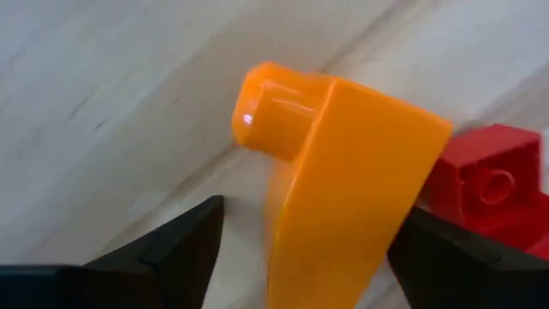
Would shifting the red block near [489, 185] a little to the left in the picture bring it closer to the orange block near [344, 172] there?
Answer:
yes
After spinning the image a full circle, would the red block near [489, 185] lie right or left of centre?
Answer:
right
